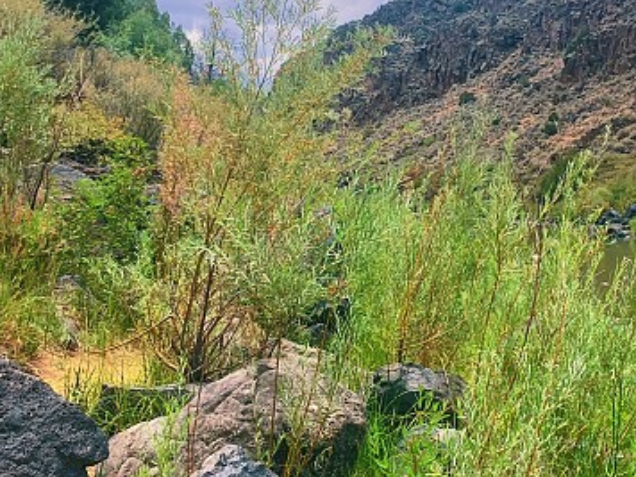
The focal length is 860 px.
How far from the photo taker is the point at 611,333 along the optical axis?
3.28 meters

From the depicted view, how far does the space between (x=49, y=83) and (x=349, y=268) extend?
3.61 meters

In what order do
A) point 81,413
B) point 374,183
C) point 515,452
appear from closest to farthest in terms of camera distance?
point 515,452 → point 81,413 → point 374,183

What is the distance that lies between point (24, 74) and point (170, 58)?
1.17 metres

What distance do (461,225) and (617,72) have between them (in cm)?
6531

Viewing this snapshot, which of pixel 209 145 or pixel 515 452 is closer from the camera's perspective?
pixel 515 452

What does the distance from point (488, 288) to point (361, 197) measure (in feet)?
6.35

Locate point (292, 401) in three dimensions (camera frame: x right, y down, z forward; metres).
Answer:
(-0.09, 0.60, 3.20)

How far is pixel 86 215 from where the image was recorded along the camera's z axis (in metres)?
6.66

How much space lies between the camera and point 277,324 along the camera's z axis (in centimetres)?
411

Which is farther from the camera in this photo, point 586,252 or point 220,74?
point 220,74

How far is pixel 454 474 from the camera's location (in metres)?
2.33

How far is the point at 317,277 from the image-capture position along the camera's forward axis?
165 inches

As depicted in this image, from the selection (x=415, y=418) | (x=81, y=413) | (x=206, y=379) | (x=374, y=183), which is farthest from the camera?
(x=374, y=183)

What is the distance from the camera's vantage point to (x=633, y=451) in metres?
2.98

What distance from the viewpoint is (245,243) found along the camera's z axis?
3938 millimetres

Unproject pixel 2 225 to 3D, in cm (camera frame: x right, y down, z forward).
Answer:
(-233, -10, 643)

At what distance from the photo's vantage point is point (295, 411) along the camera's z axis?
3.14 m

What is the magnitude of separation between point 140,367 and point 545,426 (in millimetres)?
3369

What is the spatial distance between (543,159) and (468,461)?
45387 mm

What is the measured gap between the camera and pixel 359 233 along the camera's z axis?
5229 mm

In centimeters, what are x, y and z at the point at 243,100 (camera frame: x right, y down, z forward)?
(-42, -79, 494)

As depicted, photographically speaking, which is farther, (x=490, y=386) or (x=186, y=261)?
(x=186, y=261)
